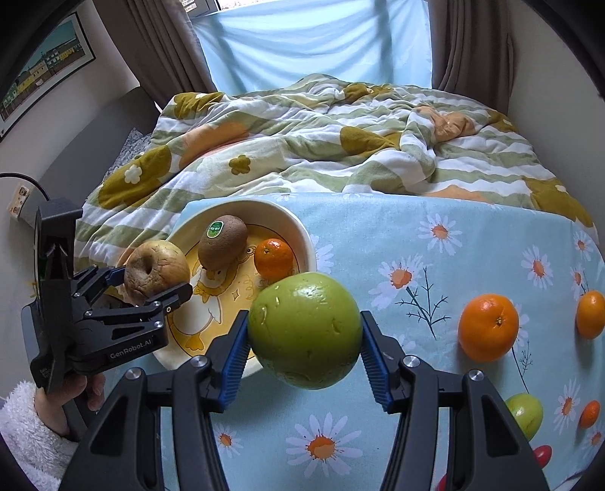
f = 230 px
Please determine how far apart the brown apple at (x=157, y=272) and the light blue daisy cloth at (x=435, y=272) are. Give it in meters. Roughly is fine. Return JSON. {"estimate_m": 0.26}
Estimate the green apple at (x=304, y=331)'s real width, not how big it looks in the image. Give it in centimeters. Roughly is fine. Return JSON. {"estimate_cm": 5}
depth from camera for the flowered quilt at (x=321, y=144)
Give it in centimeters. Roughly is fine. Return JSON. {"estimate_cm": 59}
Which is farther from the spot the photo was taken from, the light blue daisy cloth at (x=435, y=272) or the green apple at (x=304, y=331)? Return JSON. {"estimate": "light blue daisy cloth"}
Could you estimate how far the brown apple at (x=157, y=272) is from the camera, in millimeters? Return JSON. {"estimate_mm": 180}
